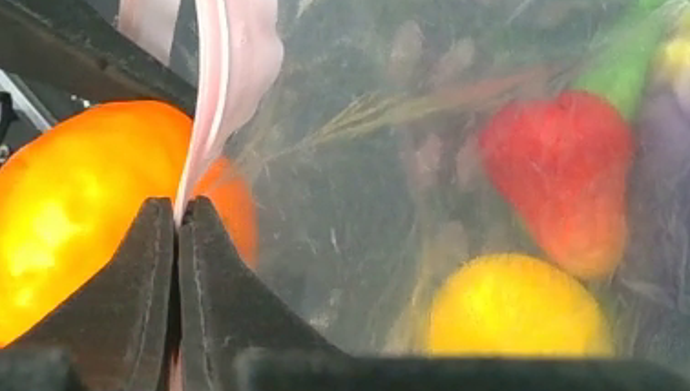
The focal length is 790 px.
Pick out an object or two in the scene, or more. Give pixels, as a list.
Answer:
- bag (490,83)

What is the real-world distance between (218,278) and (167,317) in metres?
0.011

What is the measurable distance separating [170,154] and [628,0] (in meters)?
0.300

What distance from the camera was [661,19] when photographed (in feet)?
1.300

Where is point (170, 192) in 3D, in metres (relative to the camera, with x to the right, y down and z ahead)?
(-0.035, 0.000, 0.155)

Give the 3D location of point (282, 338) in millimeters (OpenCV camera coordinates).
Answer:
(-7, 15, 84)

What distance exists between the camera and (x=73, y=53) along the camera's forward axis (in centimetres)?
16.7

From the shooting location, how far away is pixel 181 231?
12.4 centimetres

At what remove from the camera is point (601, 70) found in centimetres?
37.4

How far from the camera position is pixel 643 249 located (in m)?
0.375

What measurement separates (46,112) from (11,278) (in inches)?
19.87

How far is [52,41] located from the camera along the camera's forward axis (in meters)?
0.163

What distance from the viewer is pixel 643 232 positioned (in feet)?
1.230

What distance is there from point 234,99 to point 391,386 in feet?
0.323

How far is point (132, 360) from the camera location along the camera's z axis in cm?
7.4
